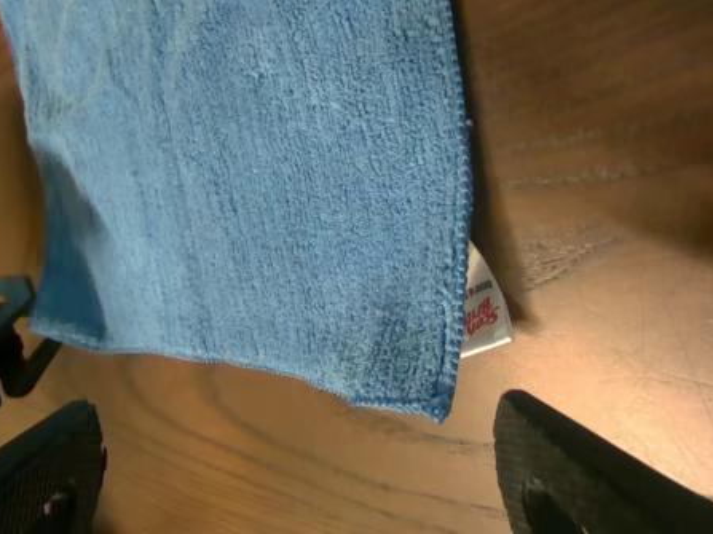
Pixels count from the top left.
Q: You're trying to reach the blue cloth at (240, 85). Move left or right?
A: Left.
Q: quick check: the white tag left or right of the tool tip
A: Right.
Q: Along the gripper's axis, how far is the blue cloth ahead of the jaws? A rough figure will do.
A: 134 millimetres.
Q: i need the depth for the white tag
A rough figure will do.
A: 145 millimetres.
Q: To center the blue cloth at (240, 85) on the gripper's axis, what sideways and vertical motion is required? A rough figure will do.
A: 19 millimetres left, 45 millimetres up.
